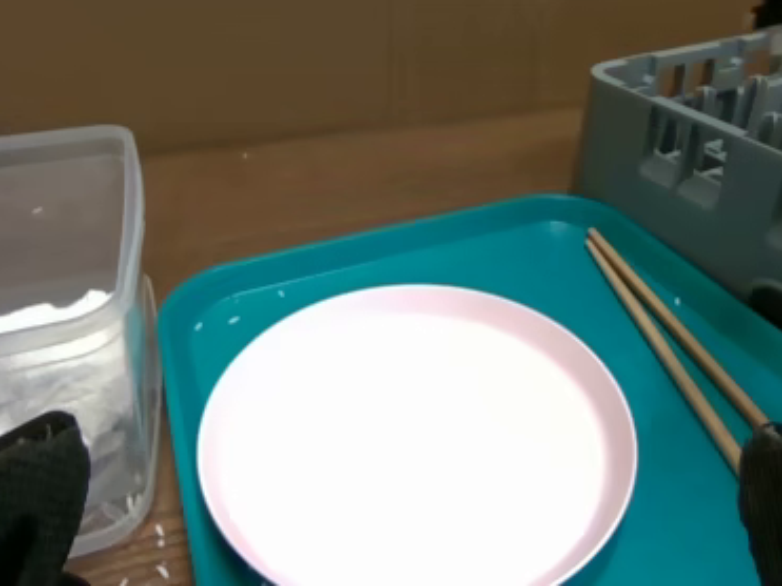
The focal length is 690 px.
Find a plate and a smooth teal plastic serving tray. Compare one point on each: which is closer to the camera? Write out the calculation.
Plate: pixel (418, 447), depth ≈ 30.3 cm
Smooth teal plastic serving tray: pixel (502, 249), depth ≈ 45.1 cm
Comparison: 30.3 < 45.1
Answer: plate
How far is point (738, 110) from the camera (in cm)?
55.0
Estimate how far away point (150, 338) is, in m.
0.347
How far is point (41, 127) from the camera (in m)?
0.549
